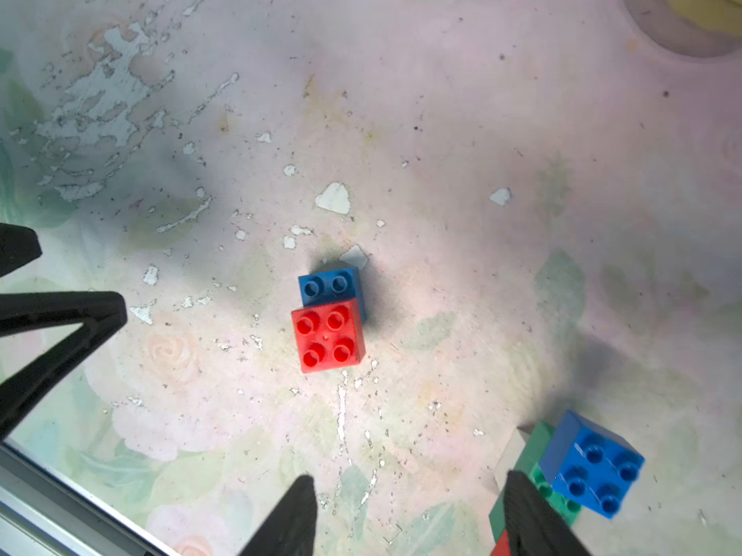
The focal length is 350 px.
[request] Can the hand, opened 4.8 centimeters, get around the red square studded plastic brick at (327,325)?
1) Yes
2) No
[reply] 1)
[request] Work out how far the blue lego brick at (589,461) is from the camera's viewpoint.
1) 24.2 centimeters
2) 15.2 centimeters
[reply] 2)
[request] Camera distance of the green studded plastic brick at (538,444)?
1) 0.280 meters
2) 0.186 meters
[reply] 2)
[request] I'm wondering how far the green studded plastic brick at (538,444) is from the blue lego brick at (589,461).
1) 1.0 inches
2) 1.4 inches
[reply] 2)
